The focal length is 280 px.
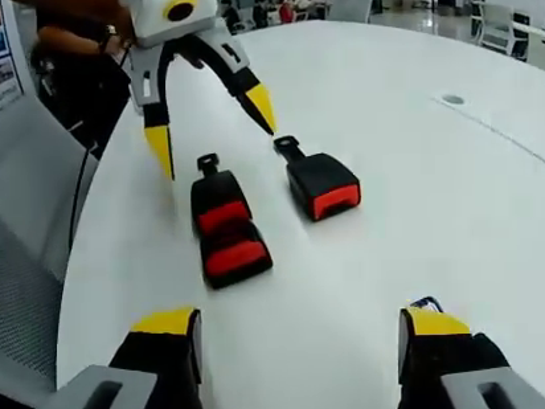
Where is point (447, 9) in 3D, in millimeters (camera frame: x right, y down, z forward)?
(3569, -3980, 3843)

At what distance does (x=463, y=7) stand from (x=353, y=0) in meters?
4.754

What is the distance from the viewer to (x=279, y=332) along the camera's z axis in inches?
6.63

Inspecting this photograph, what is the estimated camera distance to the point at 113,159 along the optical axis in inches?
17.29

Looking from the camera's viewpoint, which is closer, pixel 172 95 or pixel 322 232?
pixel 322 232

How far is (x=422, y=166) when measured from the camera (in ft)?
0.880

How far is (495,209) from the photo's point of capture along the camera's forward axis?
0.199 metres

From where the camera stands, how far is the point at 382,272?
18.7 centimetres

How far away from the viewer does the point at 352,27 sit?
107.0 centimetres

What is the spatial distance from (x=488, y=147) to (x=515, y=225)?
140 millimetres

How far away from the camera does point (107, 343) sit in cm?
17.4

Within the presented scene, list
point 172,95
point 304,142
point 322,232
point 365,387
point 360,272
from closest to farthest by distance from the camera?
point 365,387 → point 360,272 → point 322,232 → point 304,142 → point 172,95

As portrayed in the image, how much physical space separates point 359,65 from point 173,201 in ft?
1.750

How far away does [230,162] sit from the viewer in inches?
13.54

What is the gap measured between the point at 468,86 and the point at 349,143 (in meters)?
0.348

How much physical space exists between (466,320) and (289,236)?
15.5 centimetres

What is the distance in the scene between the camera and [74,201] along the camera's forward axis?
0.364 m

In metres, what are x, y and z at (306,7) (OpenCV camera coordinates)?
(0.564, -3.533, 4.090)

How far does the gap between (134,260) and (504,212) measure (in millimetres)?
353

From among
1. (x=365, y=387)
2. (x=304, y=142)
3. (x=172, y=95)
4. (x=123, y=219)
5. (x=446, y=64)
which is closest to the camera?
(x=365, y=387)

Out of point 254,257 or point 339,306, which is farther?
point 254,257

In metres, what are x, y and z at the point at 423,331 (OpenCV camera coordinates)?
(0.049, 0.043, 0.075)

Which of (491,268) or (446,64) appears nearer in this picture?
(491,268)
